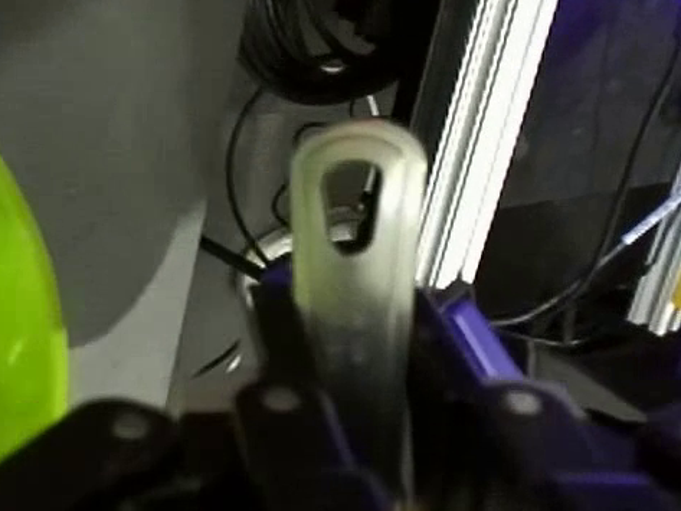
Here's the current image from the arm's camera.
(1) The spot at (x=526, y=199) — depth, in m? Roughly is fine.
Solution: 0.66 m.
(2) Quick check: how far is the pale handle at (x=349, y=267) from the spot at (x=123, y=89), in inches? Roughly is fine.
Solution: 6 in.
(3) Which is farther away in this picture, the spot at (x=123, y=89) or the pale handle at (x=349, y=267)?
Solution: The spot at (x=123, y=89).
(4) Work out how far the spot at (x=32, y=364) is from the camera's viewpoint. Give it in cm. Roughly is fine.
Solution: 19 cm.
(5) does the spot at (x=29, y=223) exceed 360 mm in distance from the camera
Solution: Nope.
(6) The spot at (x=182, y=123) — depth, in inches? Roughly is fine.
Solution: 12 in.
